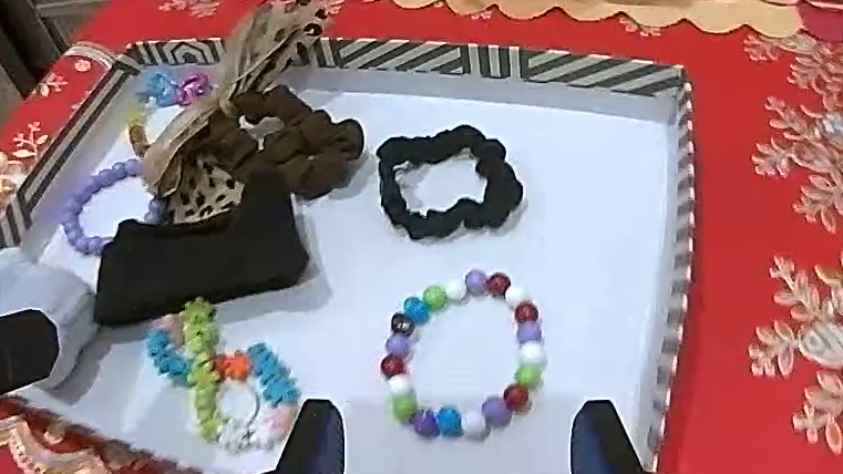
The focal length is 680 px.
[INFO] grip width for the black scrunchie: 6.1 cm
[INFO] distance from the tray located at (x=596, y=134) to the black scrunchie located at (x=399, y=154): 9.8 cm
